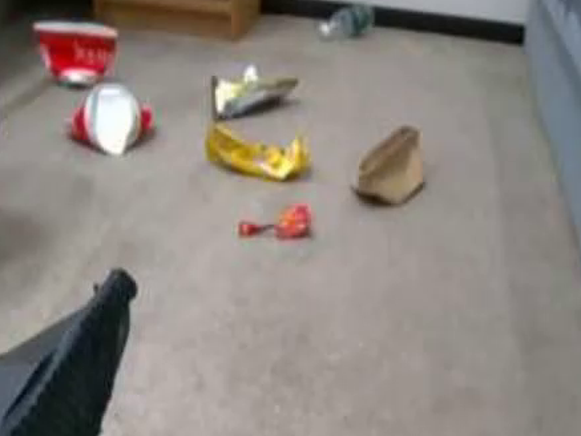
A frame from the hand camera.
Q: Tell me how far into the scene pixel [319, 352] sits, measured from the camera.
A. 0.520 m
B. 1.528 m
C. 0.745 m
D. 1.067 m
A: C.
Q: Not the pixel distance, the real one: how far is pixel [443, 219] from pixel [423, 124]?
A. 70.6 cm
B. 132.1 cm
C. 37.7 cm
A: C.
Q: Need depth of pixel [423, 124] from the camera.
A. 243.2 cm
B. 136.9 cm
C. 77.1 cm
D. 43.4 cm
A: B.
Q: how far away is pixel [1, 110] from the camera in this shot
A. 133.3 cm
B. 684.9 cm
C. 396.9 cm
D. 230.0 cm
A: A.
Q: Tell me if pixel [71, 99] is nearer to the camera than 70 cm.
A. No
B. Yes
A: A.
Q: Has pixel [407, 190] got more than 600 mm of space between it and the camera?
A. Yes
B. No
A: A.
